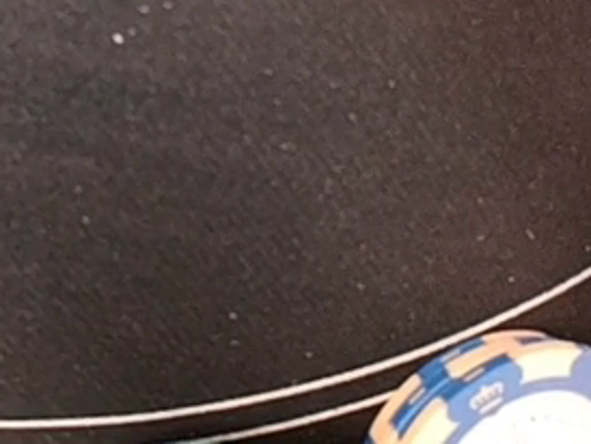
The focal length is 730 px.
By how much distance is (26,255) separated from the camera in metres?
0.082

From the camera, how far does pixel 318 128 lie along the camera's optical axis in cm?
8.5

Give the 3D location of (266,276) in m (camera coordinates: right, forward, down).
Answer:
(-0.004, 0.089, 0.007)

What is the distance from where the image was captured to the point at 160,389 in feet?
0.297

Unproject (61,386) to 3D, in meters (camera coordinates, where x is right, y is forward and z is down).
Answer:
(-0.029, 0.087, 0.021)

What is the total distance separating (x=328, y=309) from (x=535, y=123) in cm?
3.6

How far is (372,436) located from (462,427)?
13 mm

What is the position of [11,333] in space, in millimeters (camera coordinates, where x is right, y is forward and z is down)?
(-34, 84, 14)

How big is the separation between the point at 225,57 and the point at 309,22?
0.010 metres

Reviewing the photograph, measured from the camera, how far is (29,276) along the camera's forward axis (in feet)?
0.270

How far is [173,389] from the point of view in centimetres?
9.1

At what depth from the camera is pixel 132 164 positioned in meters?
0.081

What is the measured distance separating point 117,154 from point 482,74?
4.5 centimetres

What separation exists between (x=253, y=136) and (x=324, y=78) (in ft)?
0.035

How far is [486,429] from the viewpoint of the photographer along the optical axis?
92 millimetres

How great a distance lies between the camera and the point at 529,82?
3.53 inches

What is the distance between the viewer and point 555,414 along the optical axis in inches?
3.70
